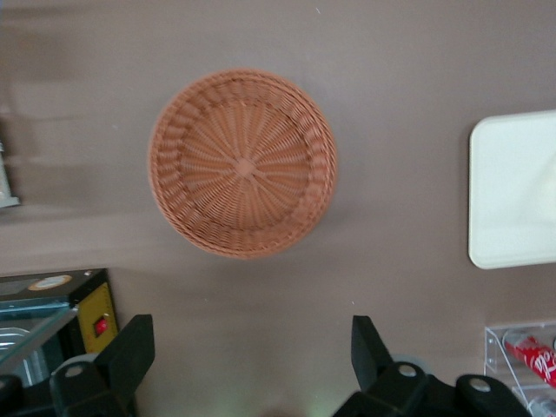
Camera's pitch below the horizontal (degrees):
79°
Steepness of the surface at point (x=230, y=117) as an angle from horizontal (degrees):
1°
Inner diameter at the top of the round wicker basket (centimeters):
27.7 cm
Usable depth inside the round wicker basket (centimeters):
4.7 cm
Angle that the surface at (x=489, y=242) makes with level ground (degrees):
1°
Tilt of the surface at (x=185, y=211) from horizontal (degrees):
59°
